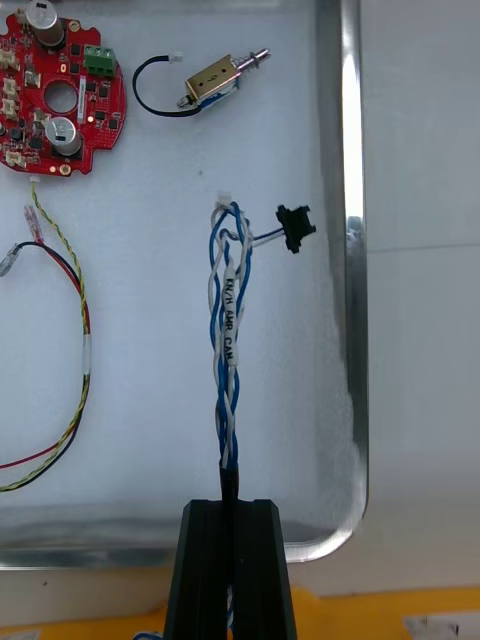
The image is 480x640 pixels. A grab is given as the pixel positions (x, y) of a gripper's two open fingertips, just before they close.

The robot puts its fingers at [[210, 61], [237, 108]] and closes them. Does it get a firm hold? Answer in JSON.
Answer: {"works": true}

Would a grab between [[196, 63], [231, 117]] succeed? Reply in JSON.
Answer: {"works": true}

